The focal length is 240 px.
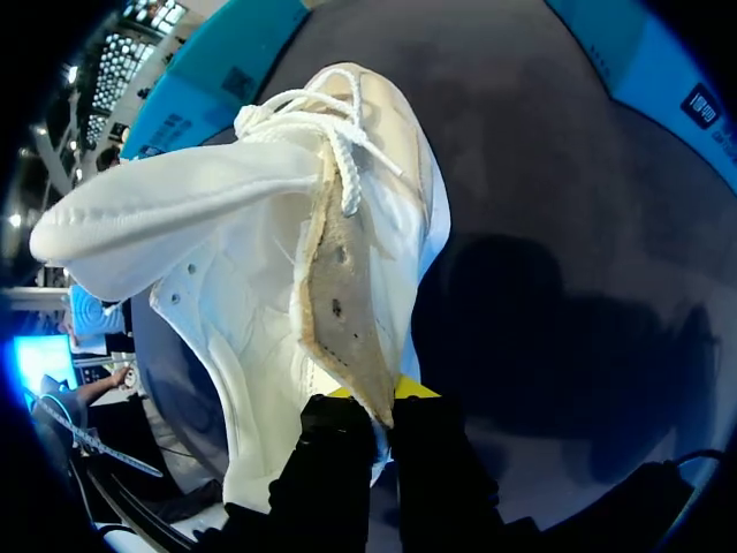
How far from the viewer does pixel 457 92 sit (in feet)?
0.47

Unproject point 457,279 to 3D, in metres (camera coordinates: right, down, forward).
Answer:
(0.045, -0.002, 0.146)

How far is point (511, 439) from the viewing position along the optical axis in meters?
0.13

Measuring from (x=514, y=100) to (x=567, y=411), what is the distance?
23.4 cm

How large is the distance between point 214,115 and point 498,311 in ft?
1.26

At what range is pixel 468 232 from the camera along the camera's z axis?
0.14 meters

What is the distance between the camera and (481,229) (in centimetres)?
14.1

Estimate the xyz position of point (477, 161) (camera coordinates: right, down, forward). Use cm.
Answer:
(6.3, -8.2, 14.1)

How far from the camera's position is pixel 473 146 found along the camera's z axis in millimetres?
141

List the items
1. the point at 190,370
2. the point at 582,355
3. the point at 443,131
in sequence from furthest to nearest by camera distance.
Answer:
the point at 190,370 > the point at 443,131 > the point at 582,355

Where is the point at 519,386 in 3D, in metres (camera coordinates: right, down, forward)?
(0.089, 0.068, 0.131)

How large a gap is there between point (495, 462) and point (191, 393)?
419 mm

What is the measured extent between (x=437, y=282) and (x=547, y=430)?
0.14 metres

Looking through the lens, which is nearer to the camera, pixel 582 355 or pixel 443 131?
pixel 582 355

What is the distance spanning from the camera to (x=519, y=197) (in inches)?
5.19

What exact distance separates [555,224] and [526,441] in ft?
0.50

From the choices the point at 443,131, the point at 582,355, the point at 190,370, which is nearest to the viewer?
the point at 582,355

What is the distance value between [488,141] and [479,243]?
3.00 inches

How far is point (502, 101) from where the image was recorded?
0.430ft

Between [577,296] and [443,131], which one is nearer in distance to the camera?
[577,296]

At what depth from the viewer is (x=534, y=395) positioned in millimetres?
127

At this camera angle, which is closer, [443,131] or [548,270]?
[548,270]

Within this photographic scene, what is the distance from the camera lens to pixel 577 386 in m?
0.12
